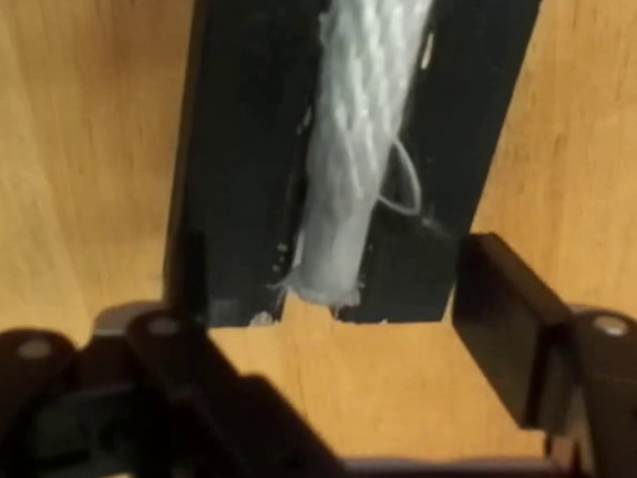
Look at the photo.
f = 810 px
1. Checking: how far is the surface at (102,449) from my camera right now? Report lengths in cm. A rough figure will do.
Close to 12 cm.
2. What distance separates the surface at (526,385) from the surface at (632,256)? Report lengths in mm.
The distance is about 163 mm.
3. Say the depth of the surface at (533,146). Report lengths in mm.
I'd say 258 mm.
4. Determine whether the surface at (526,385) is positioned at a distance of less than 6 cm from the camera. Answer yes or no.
no
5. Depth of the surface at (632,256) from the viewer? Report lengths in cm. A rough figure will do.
It's 29 cm away.
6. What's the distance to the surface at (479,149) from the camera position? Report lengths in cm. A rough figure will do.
Roughly 18 cm.
